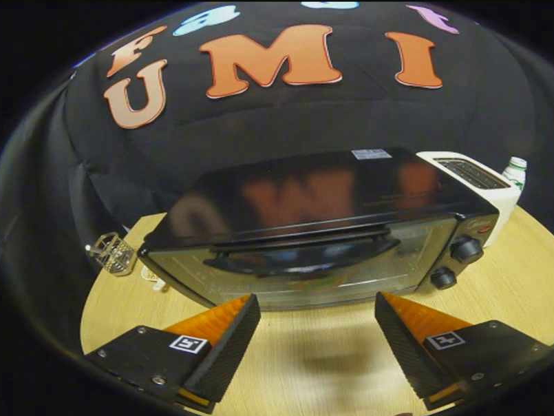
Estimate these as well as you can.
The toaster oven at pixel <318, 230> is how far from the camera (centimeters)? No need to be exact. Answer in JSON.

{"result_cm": 18}

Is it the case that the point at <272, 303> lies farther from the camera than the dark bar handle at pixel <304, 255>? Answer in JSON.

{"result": true}

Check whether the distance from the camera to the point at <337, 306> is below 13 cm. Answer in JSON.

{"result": false}

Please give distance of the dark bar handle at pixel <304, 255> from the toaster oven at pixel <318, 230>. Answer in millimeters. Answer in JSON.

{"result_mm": 26}

